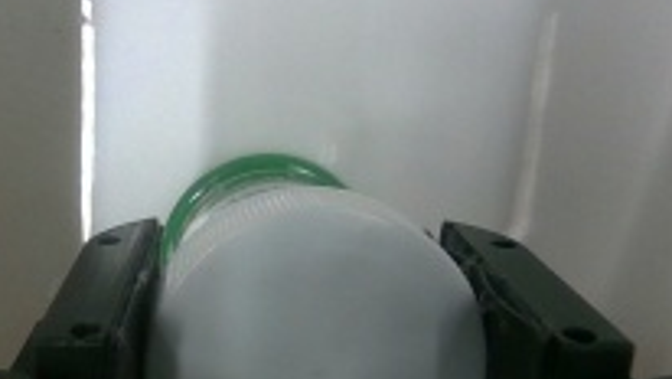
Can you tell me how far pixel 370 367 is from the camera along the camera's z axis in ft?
0.266

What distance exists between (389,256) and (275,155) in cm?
6.1

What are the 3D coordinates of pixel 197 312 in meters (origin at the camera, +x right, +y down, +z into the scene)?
(-0.016, 0.014, 0.079)

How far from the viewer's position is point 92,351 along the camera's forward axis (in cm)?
6.9

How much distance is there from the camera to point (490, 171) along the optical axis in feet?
0.468

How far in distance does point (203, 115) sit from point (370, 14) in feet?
0.116

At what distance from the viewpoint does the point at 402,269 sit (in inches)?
3.21

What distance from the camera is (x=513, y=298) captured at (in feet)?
0.279

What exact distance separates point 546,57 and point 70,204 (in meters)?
0.094

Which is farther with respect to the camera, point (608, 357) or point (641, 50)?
point (641, 50)

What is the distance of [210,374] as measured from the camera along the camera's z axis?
0.079 m

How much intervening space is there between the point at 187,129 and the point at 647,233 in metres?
0.092

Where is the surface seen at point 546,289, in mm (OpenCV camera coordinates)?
(24, 12, 87)

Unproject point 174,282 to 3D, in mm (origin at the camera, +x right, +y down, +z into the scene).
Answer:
(-19, 11, 80)

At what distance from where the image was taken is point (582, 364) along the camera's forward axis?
0.245ft

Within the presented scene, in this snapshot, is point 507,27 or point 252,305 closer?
point 252,305

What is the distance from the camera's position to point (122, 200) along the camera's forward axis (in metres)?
0.137

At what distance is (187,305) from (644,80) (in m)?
0.101

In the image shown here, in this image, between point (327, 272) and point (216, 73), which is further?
point (216, 73)

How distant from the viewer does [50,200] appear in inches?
5.32

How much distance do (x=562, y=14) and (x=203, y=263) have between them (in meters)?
0.088
